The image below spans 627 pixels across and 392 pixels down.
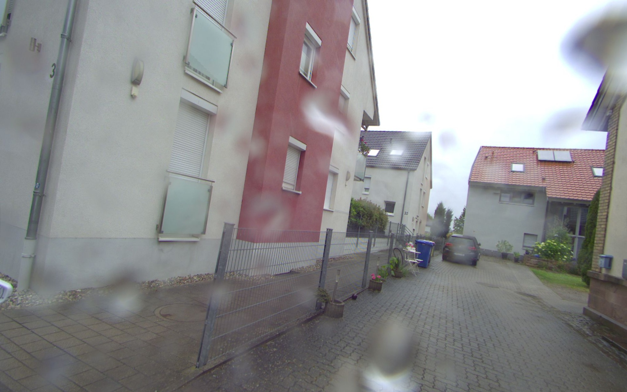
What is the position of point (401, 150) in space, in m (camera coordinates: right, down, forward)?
(7.48, -4.52, 27.72)

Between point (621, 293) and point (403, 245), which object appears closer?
point (621, 293)

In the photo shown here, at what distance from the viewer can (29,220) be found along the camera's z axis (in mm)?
4377

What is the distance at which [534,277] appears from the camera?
15950 mm

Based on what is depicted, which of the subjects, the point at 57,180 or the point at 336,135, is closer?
the point at 57,180

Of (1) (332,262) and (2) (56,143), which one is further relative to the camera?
(1) (332,262)

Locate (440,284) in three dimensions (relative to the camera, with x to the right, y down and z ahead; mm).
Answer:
(3841, 2329, 9853)

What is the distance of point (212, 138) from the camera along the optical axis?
21.1ft

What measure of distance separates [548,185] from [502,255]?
6.12 meters

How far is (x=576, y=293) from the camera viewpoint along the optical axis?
12705mm

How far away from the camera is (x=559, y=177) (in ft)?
82.5

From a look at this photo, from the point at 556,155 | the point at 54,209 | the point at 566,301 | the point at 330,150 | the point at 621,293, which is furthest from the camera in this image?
the point at 556,155

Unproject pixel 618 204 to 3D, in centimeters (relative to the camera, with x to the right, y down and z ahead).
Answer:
(736, 1, 782)

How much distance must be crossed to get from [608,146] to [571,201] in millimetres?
17558

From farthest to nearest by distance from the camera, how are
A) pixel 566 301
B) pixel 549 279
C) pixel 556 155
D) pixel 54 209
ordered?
pixel 556 155, pixel 549 279, pixel 566 301, pixel 54 209

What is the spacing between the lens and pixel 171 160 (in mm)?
5725

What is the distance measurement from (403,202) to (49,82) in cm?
2324

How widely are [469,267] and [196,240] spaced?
14.7 m

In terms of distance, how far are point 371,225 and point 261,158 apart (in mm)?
10848

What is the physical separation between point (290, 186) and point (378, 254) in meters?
2.88

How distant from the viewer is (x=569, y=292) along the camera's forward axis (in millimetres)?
12839

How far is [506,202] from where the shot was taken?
86.2 feet

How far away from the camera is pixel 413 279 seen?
31.9ft
